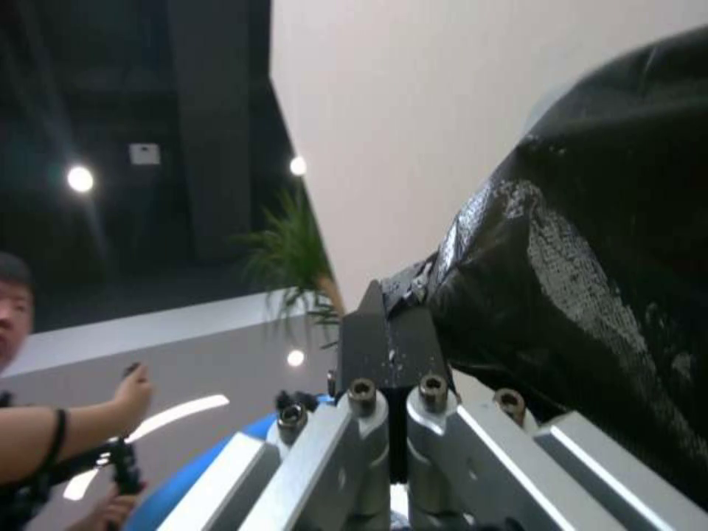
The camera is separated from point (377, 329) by 5.0 inches.
